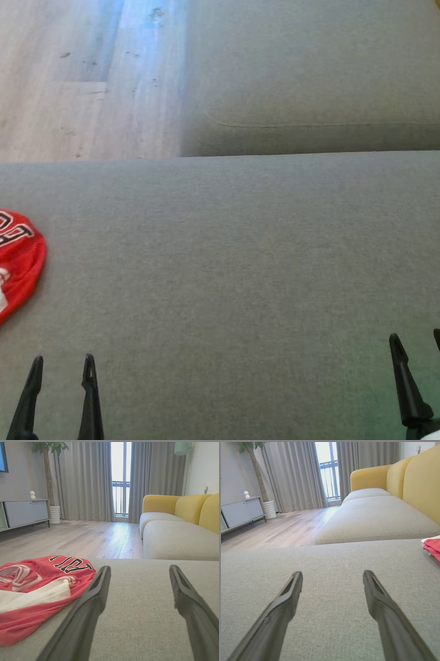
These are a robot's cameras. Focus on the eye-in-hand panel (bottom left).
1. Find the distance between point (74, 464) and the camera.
Roughly 3.73 m.
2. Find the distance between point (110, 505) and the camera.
Roughly 3.83 m.
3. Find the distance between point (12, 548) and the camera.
Roughly 1.89 m.
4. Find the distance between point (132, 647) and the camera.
Roughly 0.20 m.
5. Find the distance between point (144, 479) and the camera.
Roughly 3.52 m.
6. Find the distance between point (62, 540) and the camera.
Roughly 2.23 m.
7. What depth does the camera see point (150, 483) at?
Close to 3.51 m.
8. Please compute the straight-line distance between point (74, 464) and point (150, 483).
I get 1.82 m.
